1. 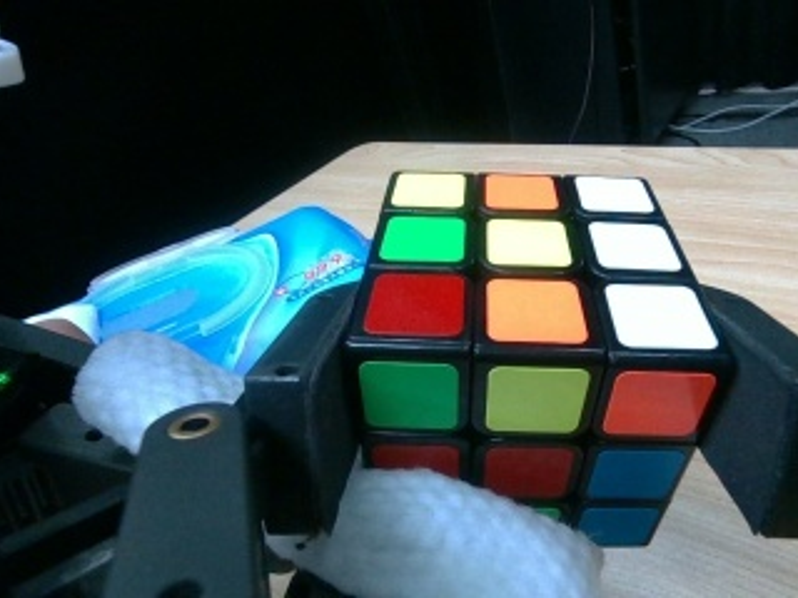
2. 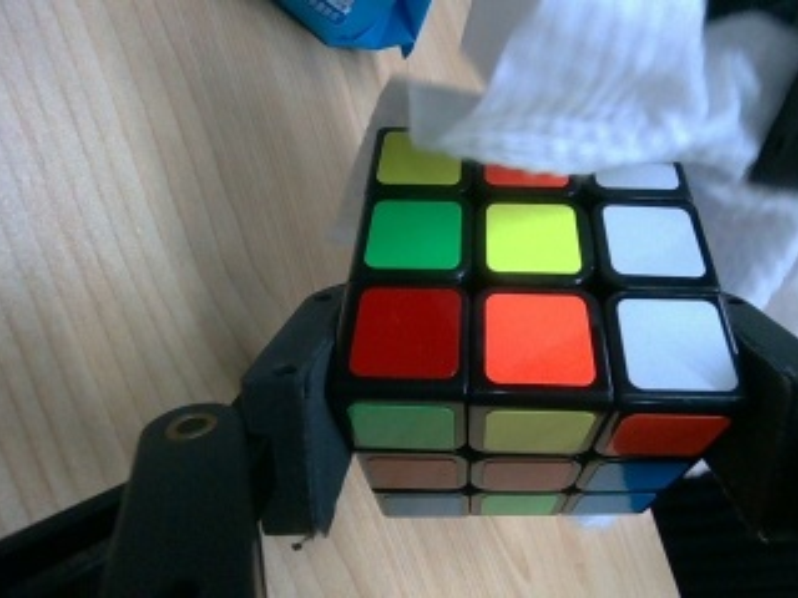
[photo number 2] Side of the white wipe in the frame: right.
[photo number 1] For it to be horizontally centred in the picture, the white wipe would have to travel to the right.
